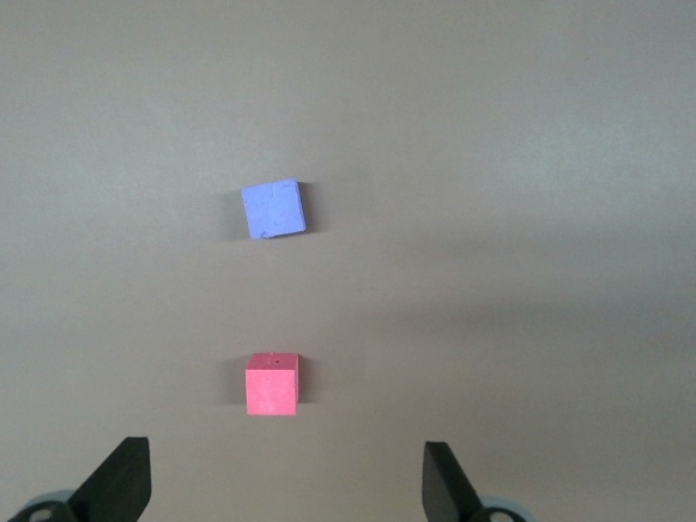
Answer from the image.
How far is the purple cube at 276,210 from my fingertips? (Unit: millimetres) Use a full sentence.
The Euclidean distance from the gripper fingertips to the purple cube at 276,210 is 393 millimetres.
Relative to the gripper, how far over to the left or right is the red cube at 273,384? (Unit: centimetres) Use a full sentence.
To line the gripper up with the red cube at 273,384, it needs to move 4.2 centimetres left.
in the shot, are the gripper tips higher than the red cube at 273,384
No.
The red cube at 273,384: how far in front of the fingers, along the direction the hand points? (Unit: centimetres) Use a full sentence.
Only counting the approach direction, the red cube at 273,384 is forward of the fingertip plane by 39.2 centimetres.
